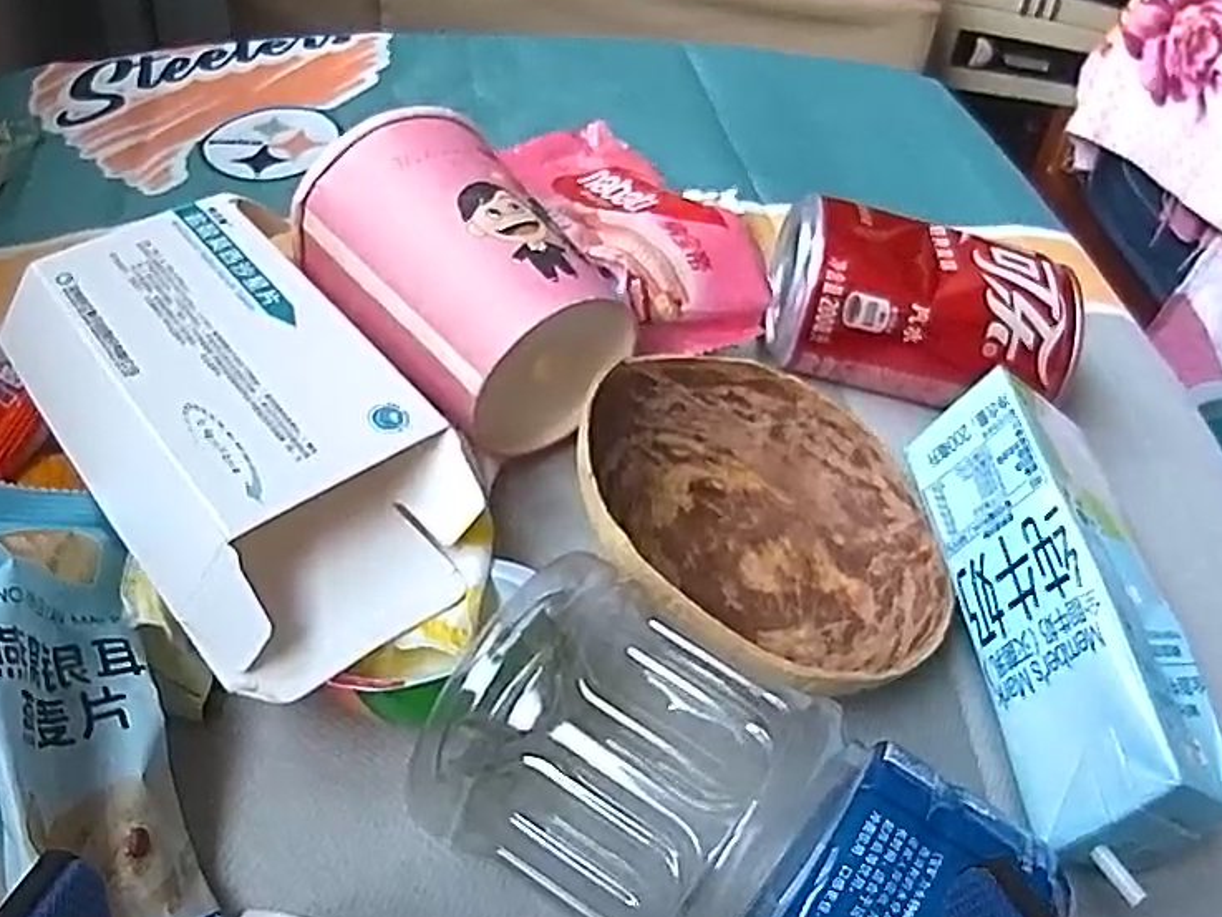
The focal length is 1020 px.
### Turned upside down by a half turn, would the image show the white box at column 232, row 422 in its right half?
yes

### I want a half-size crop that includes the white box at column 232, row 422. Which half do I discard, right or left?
right

